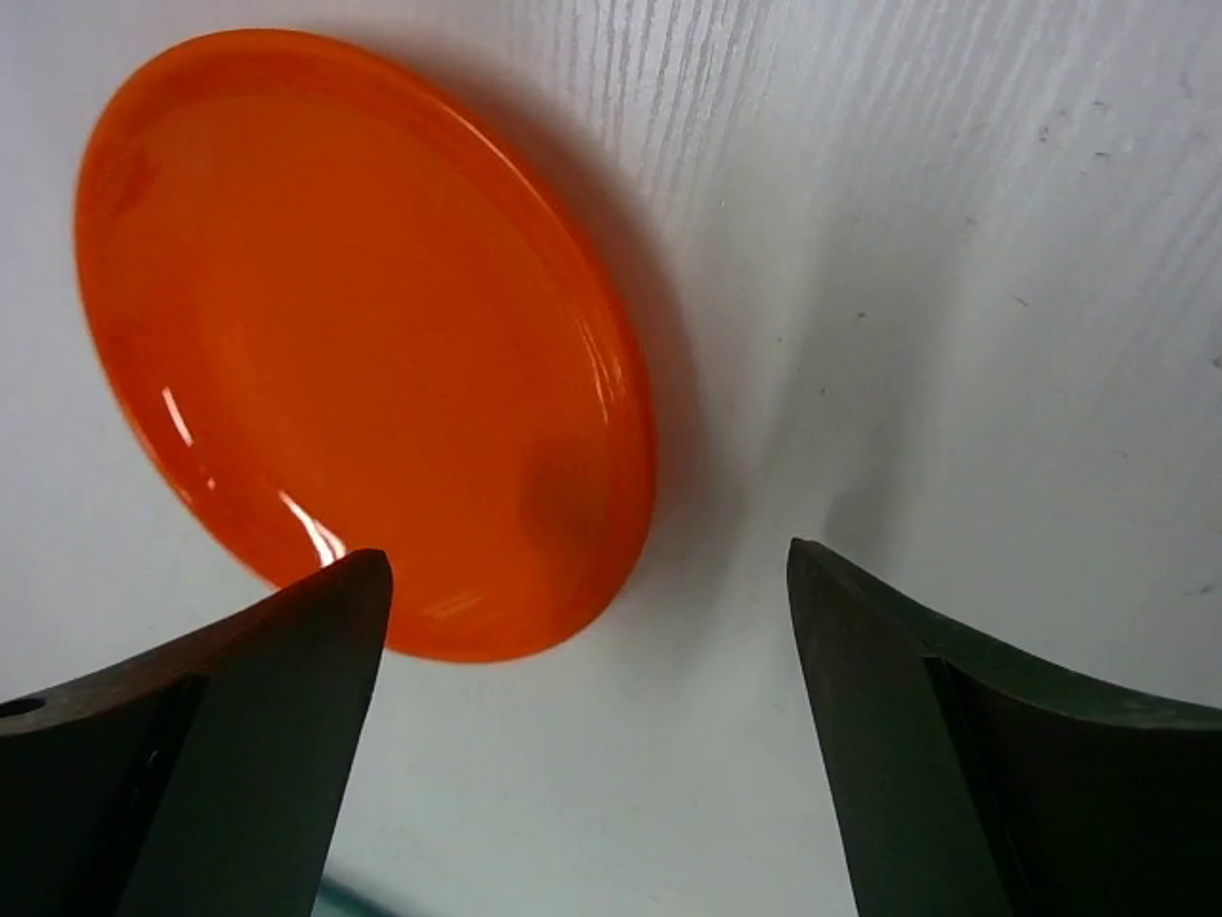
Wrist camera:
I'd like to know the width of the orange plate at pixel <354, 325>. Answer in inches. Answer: I'd say 5.8 inches.
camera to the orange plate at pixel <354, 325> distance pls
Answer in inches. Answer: 6.8 inches, roughly.
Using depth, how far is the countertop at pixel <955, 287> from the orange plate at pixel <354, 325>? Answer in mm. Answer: It comes to 126 millimeters.
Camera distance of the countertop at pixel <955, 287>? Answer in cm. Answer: It's roughly 13.0 centimeters from the lens.
